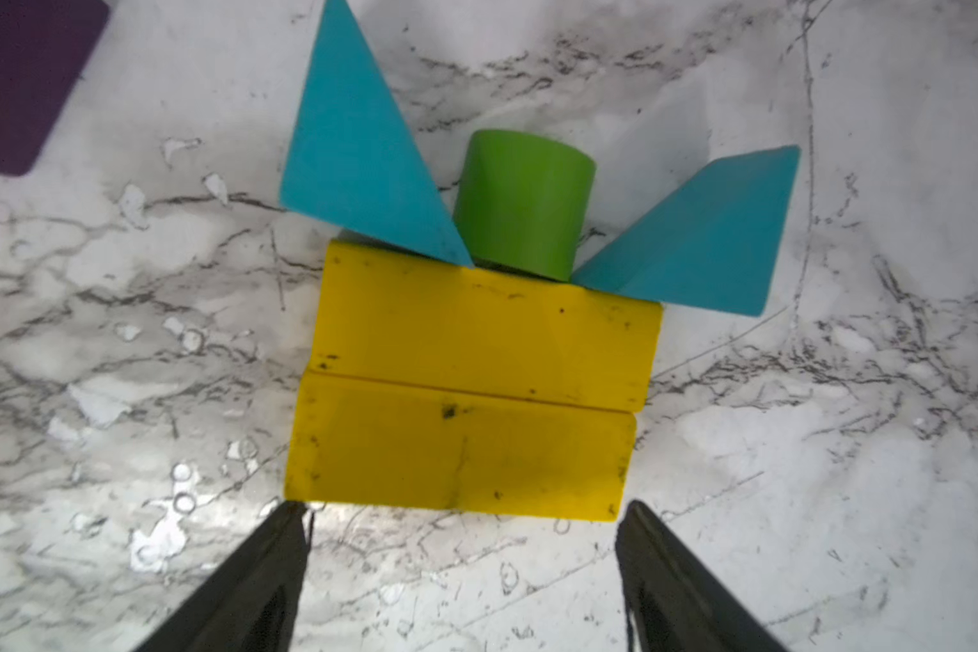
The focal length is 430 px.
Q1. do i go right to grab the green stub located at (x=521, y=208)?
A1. yes

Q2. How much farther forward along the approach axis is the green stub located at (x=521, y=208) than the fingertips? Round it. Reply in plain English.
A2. Measured along the approach axis, the fingertips are short of the green stub located at (x=521, y=208) by 4 centimeters.

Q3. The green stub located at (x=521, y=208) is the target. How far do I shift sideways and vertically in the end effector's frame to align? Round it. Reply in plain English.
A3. The sideways and vertical offset from the gripper's axis to the green stub located at (x=521, y=208) is 1 centimeter right and 6 centimeters up.

